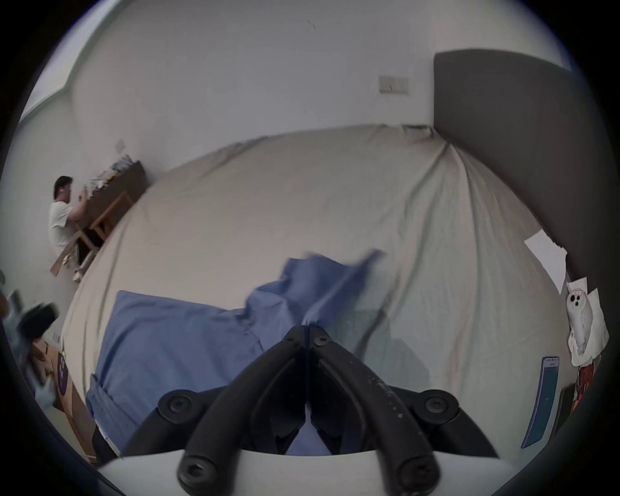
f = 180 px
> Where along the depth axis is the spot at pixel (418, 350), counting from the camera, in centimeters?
18.0 cm.
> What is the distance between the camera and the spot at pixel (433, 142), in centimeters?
62.1 cm.
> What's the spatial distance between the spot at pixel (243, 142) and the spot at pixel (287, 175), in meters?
0.722 m.
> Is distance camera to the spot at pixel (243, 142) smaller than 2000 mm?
Yes.
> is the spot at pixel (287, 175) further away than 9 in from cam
Yes.
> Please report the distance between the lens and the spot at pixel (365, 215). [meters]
0.355 m.
